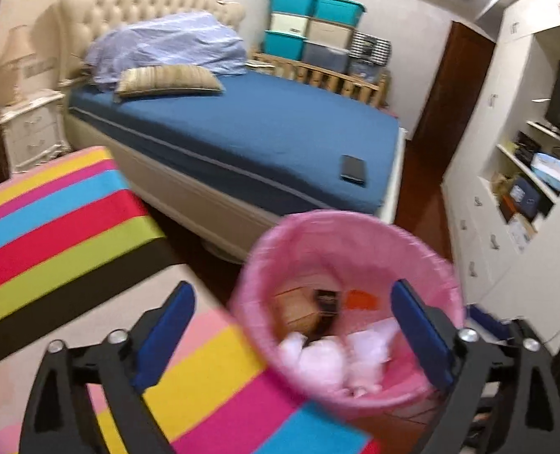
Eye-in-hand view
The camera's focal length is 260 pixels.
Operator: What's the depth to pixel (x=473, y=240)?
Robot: 1.29 m
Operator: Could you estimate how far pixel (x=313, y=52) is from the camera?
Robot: 2.59 m
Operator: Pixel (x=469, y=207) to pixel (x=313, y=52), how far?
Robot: 2.49 m
